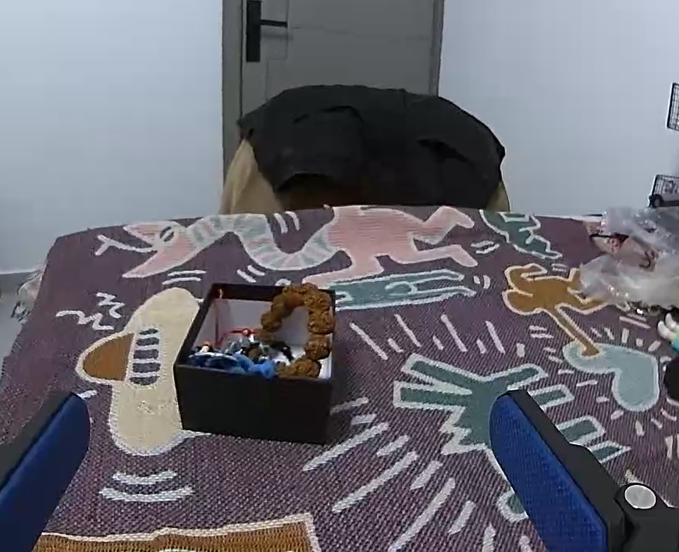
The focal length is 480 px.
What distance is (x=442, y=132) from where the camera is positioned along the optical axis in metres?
0.841

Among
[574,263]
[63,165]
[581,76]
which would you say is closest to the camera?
[574,263]

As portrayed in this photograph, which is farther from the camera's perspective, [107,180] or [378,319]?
[107,180]

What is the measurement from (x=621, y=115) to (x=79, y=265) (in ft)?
4.046

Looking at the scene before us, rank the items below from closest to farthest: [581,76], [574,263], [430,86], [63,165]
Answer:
[574,263] → [581,76] → [63,165] → [430,86]

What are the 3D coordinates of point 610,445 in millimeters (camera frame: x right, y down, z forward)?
(219, 136, 324)

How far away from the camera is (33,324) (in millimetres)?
390

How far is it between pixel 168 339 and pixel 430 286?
0.289 metres

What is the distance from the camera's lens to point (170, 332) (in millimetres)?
421

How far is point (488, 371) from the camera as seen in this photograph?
0.408 meters

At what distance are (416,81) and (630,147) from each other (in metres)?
1.066

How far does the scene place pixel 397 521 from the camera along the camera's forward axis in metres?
0.268

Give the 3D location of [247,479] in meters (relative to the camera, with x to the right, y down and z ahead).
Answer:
(-0.057, 0.133, 0.289)

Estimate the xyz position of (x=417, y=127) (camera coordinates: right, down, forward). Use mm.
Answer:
(146, -268, 843)

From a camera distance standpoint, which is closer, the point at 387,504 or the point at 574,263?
the point at 387,504

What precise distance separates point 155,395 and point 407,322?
0.812 feet

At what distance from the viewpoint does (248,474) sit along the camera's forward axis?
29.3 cm

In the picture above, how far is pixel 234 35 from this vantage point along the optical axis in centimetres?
156.3

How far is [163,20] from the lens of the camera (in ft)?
4.787

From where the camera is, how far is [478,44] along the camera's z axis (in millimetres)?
1583

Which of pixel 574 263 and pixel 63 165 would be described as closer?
pixel 574 263

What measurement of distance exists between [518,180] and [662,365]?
118.5 centimetres

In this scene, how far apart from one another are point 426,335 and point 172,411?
24.3cm
